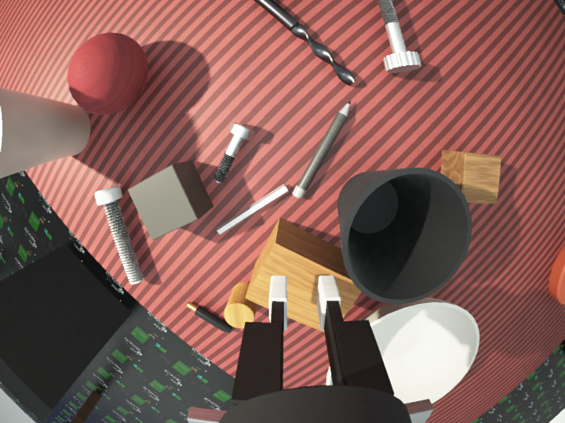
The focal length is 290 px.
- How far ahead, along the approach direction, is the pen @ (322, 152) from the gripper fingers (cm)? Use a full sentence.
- The approach-axis offset between the TCP and the pen @ (322, 152) is 7.7 centimetres.
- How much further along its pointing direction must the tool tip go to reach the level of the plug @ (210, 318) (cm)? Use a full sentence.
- In the pointing direction, the distance still to close between the jaws and the plug @ (210, 318) is 6.6 centimetres.
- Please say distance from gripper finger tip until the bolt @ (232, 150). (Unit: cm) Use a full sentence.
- The gap between the jaw tips and the bolt @ (232, 150) is about 11.4 centimetres.
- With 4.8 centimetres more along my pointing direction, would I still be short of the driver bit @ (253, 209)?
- Yes
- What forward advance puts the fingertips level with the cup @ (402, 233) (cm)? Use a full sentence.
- The approach-axis offset between the TCP and the cup @ (402, 233) is 5.3 centimetres.
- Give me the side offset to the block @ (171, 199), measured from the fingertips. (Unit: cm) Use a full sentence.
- To line the gripper up with the block @ (171, 199), it needs to move 8.9 centimetres to the left.
